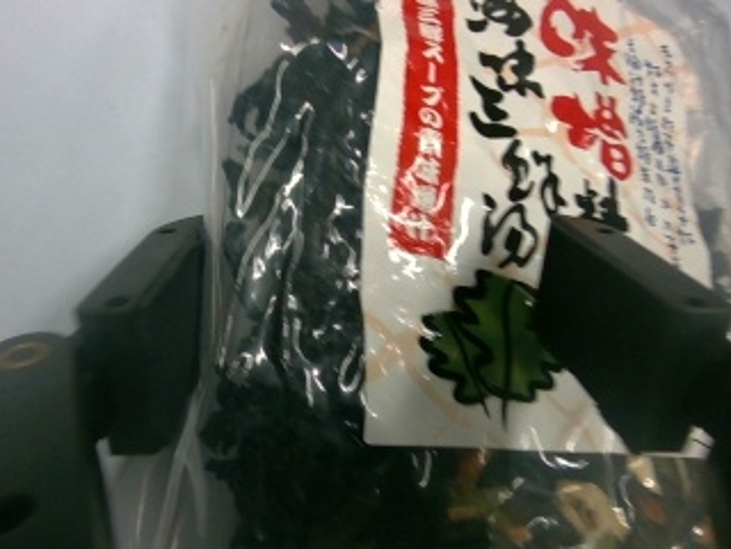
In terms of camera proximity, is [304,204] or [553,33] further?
[553,33]

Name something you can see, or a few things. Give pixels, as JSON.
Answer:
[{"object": "clear seaweed packet", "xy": [458, 229]}]

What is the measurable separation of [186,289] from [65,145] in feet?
0.15

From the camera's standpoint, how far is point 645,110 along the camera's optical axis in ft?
0.45

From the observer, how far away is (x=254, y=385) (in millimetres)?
79

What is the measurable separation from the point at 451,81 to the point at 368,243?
0.04 m

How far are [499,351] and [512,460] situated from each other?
0.77 inches

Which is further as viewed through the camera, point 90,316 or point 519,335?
point 519,335

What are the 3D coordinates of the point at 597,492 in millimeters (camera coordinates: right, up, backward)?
(45, -42, -97)

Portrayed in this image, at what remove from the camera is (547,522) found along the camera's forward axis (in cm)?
9.1

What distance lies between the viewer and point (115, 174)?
10.0 cm

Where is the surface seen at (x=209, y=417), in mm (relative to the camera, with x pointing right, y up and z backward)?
(-25, -23, -77)

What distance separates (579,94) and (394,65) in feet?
0.17

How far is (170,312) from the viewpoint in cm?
7.6

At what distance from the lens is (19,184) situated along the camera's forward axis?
0.306 feet

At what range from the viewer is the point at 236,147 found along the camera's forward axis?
91mm

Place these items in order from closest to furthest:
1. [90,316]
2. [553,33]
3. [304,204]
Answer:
[90,316] < [304,204] < [553,33]

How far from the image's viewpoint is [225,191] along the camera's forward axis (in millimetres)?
90
